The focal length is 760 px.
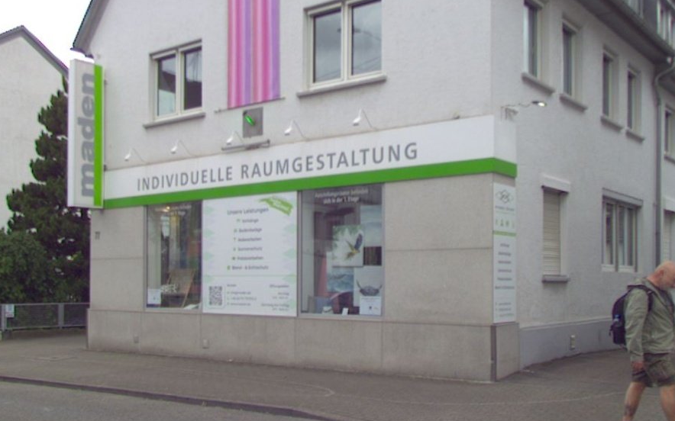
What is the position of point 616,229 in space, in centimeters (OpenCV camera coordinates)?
(590, 43, 1660)

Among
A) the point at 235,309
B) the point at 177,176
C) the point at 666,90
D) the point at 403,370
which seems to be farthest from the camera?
the point at 666,90

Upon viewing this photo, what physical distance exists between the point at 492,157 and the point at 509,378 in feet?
10.3

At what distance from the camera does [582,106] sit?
14530 mm

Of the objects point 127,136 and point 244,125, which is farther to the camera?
point 127,136

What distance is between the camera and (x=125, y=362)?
14.3 metres

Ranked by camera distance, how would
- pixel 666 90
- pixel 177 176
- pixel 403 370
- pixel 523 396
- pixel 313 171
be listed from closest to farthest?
1. pixel 523 396
2. pixel 403 370
3. pixel 313 171
4. pixel 177 176
5. pixel 666 90

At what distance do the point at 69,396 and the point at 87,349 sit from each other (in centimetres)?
589

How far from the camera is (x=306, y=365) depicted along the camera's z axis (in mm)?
12919

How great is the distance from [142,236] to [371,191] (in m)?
5.11

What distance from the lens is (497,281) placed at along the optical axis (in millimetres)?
11153

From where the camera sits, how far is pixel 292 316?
1322 cm

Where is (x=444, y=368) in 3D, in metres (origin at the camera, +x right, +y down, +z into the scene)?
(1.59, 2.31, 11.37)

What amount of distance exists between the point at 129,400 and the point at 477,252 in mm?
5446

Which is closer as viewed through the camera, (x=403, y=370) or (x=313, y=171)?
(x=403, y=370)

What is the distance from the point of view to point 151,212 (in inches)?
629

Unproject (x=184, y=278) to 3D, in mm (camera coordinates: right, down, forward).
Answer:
(-3304, 1429, 16186)

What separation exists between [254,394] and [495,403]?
10.4ft

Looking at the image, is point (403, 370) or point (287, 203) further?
point (287, 203)

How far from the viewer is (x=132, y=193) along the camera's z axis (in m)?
16.0

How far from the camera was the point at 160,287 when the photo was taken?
15.8m

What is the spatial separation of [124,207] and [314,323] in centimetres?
568

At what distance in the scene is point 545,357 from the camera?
1248 centimetres
